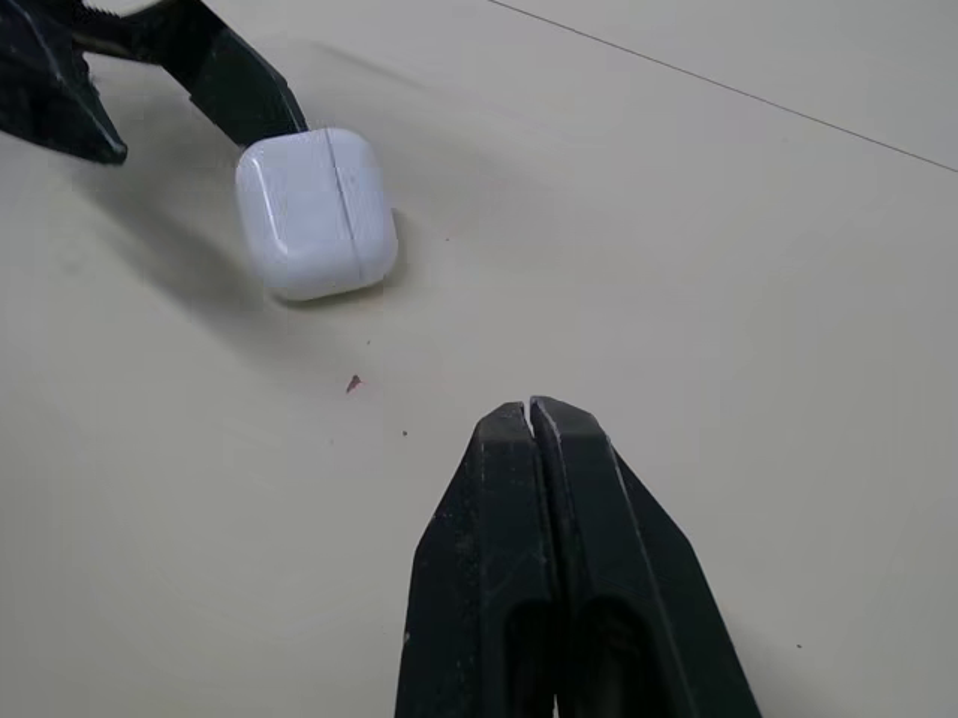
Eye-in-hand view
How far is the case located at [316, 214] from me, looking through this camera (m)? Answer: ~0.181 m
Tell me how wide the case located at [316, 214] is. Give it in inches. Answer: ~1.8 in
